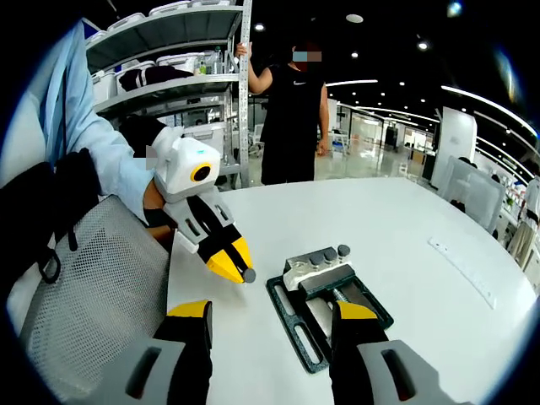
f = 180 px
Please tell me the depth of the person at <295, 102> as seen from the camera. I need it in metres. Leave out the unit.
0.932
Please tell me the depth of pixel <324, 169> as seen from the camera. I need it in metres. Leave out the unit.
3.237
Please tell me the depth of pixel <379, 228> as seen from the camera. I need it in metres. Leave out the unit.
0.381
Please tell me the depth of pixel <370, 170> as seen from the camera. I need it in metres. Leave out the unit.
3.294
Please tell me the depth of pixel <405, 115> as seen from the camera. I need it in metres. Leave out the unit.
3.963
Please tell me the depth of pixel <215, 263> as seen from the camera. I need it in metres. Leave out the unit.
0.188
